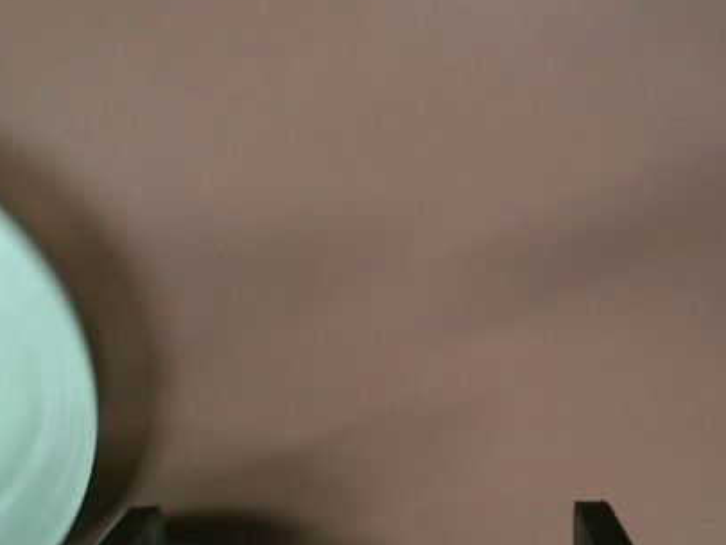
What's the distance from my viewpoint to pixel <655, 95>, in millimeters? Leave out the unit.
246
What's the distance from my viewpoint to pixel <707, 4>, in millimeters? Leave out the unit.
237
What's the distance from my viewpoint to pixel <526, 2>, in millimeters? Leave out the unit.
239
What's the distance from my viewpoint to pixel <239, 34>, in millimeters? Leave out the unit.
245
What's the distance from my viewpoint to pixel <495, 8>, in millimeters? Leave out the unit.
240
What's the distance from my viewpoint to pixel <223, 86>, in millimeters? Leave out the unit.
249
